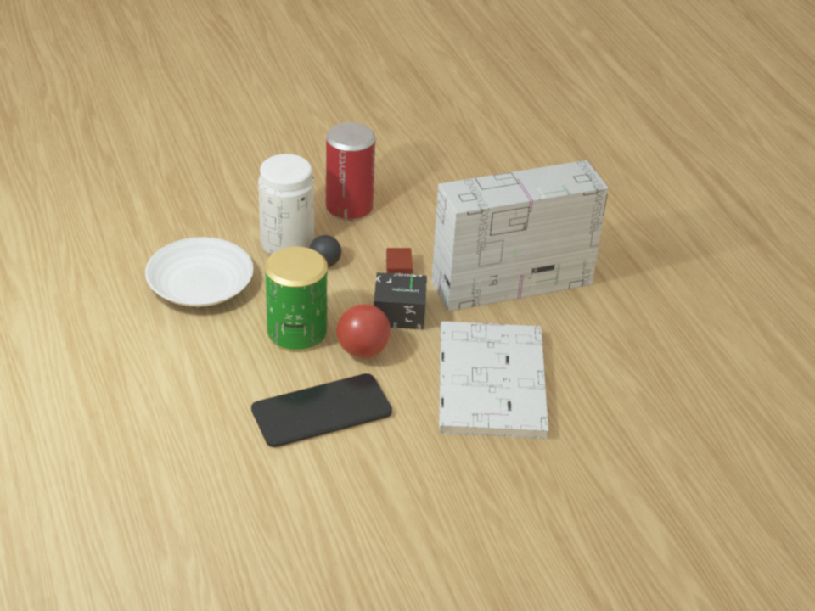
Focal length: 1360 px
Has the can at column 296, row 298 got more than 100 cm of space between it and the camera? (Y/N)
Y

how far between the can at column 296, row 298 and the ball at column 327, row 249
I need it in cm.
17

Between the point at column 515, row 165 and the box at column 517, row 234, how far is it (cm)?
33

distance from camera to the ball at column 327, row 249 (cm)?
176

